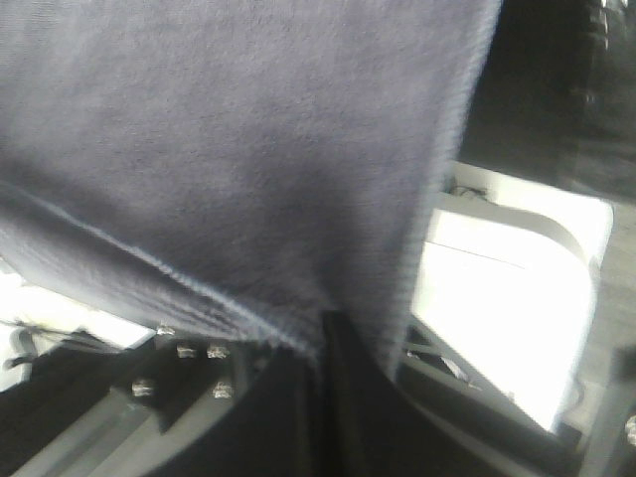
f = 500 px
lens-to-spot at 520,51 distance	21 centimetres
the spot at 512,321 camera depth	44 centimetres
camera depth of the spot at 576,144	21 centimetres
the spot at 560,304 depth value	41 centimetres
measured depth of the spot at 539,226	42 centimetres
